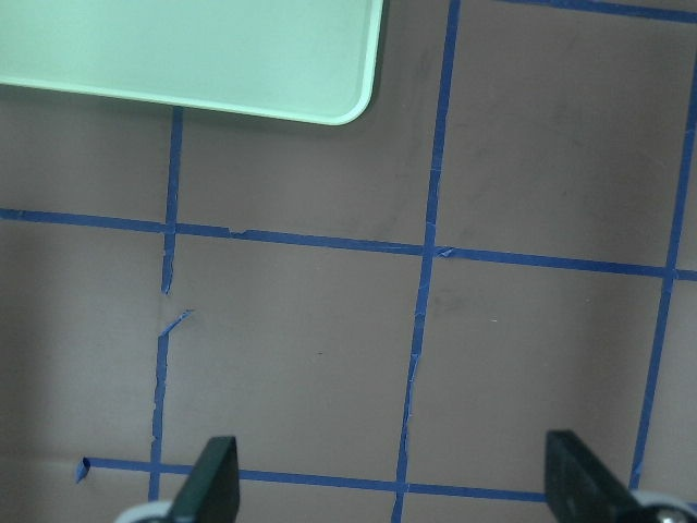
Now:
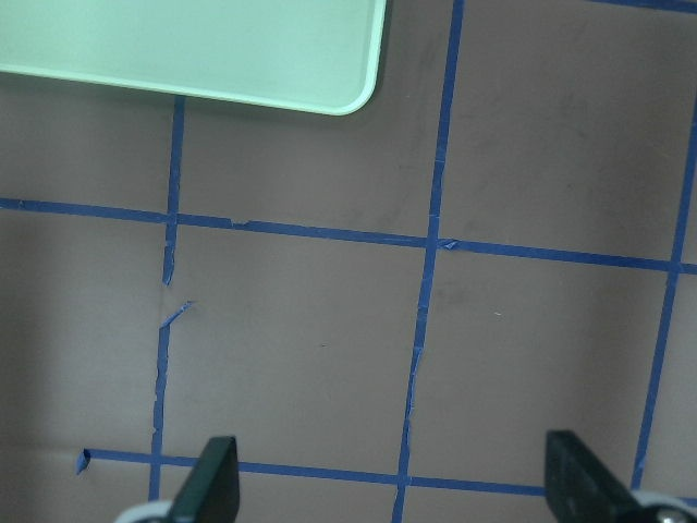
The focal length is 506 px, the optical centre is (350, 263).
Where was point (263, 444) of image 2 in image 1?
[261, 451]
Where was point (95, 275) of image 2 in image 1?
[94, 284]
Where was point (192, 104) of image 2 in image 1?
[190, 114]
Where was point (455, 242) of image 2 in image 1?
[452, 250]
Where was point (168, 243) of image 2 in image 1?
[166, 252]
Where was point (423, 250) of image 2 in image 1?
[419, 257]
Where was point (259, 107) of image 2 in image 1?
[257, 117]
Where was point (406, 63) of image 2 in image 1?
[402, 73]
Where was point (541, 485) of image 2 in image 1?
[541, 489]
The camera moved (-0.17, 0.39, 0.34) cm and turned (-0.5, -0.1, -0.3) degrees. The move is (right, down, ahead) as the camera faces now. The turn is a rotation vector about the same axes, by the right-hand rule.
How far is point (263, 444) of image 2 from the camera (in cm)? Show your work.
In image 1: (261, 451)
Lens distortion: small
Corrected for the turn = (261, 451) rotated by (0.5, 0.1, 0.3) degrees = (261, 445)
Disparity in x = 261 - 263 = -2 px, too small to triangulate
Depth by eye ≈ 49.4 cm
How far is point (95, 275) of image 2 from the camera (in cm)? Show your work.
In image 1: (94, 284)
Lens distortion: small
Corrected for the turn = (94, 284) rotated by (0.5, 0.1, 0.3) degrees = (95, 278)
Disparity in y = 278 - 275 = 3 px, too small to triangulate
Depth by eye ≈ 47.3 cm
